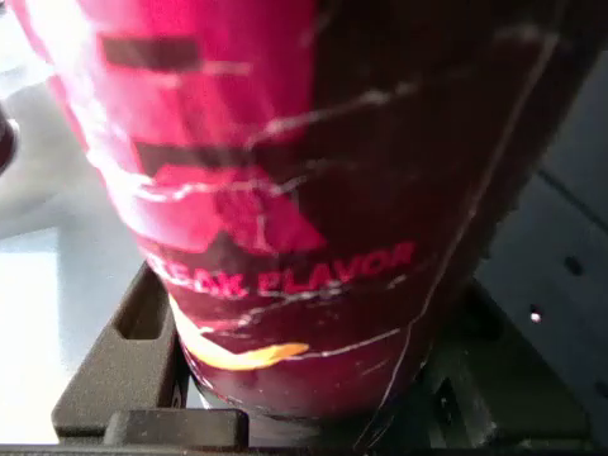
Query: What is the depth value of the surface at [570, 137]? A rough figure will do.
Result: About 11 centimeters
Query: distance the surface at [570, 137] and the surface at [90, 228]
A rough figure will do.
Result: About 20 centimeters
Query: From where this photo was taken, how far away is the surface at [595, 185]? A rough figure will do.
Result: About 11 centimeters
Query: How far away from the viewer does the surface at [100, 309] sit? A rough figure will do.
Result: About 17 centimeters
